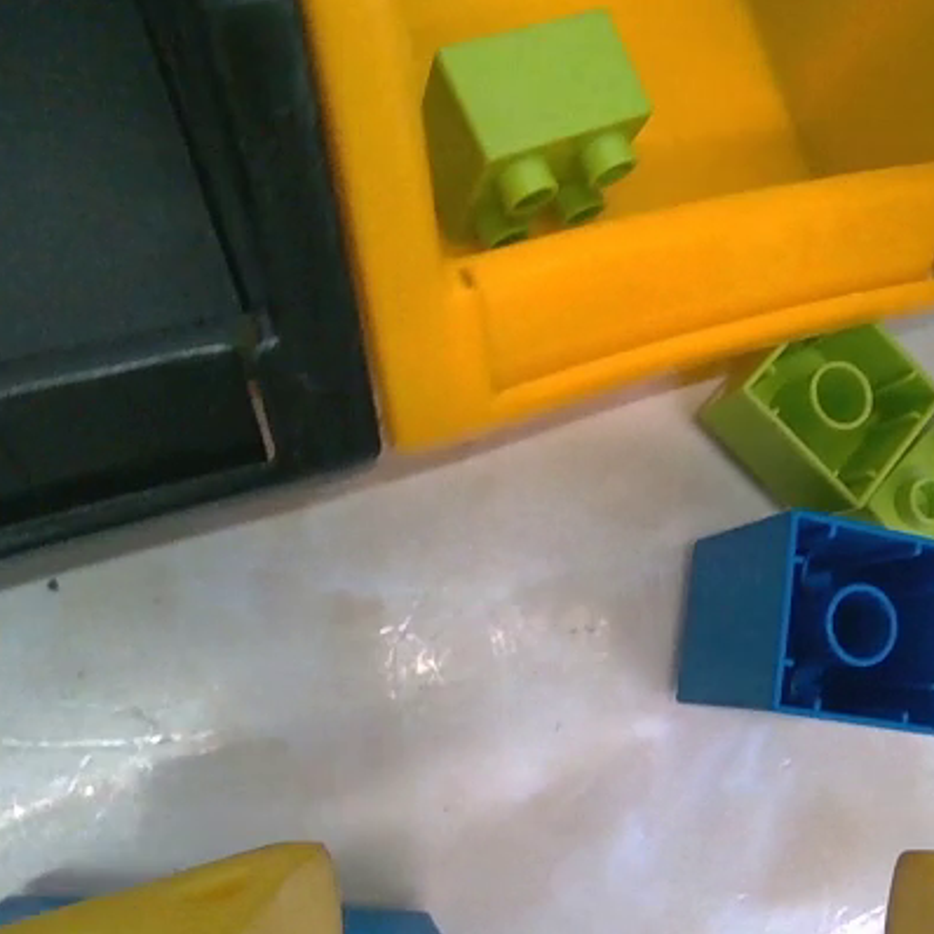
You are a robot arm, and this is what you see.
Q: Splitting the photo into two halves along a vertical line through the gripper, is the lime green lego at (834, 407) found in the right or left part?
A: Right
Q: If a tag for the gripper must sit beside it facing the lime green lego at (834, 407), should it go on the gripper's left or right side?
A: Right
